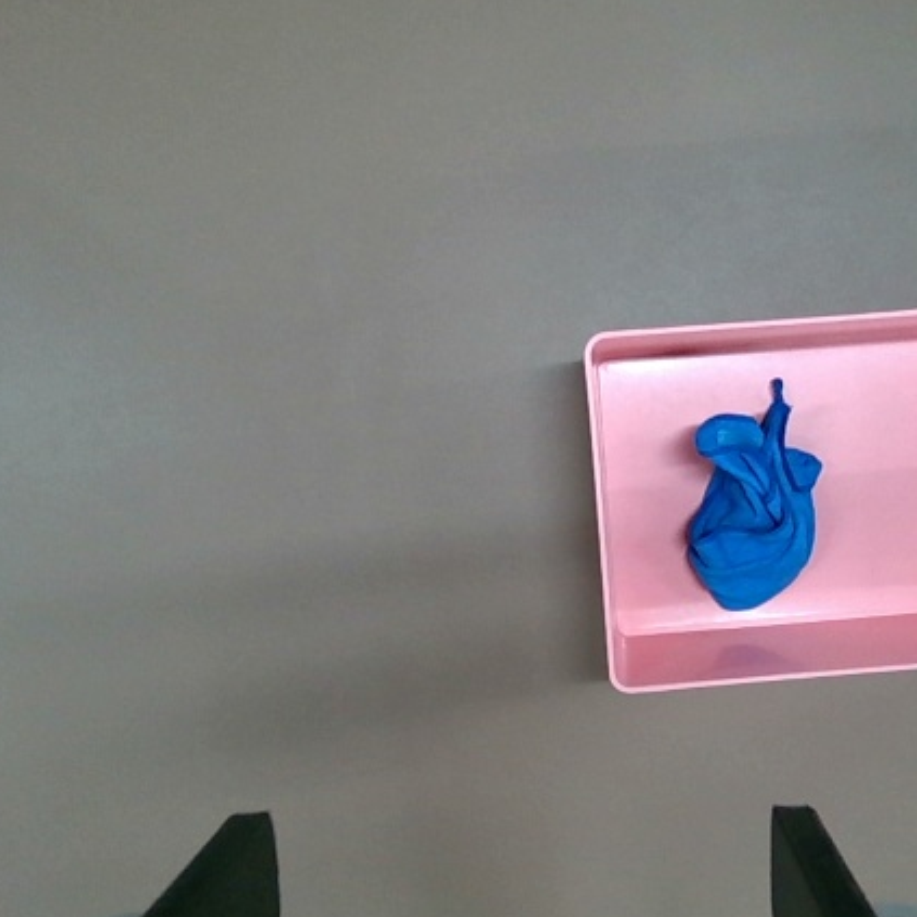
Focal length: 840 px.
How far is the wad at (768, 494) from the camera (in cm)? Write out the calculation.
True span ≈ 7.8 cm
Edges: (706, 490), (812, 498)
Span in the image = √((812 − 706)² + (498 − 490)²) = 106 px
Depth = focal length × true span ÷ span in the image = 840 × 7.8 ÷ 106 = 61.8 cm
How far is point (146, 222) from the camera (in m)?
0.619
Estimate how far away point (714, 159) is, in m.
0.614
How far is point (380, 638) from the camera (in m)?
0.668
